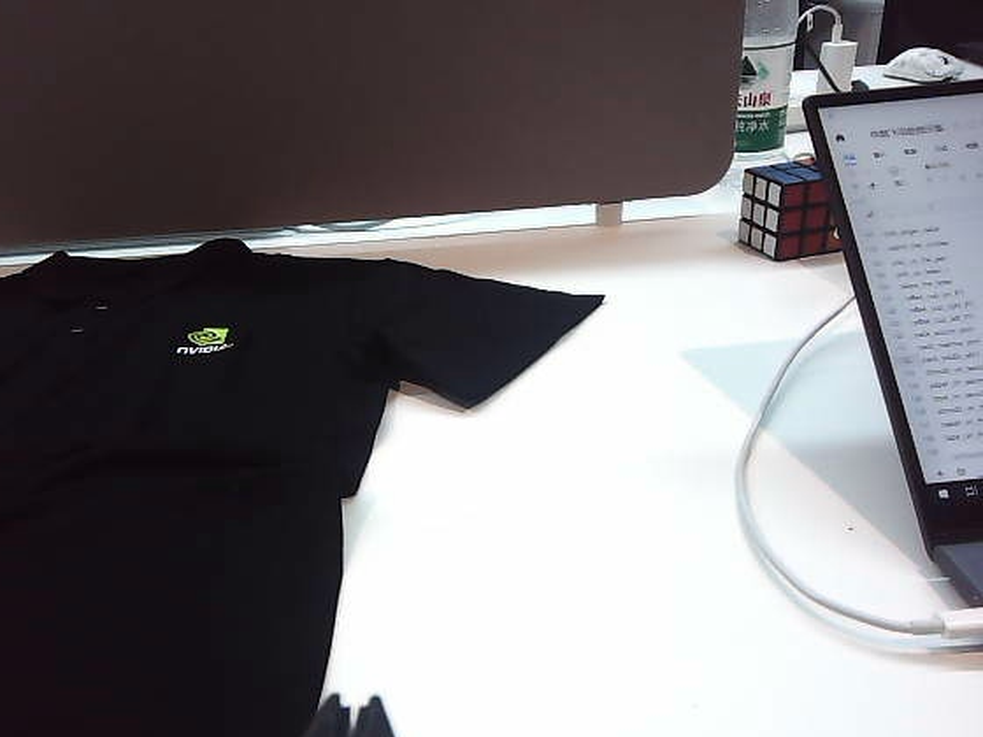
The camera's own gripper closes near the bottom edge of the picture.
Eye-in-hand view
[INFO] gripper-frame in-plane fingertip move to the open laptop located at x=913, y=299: right by 20 centimeters; down by 5 centimeters
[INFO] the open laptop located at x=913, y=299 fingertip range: 33 centimeters
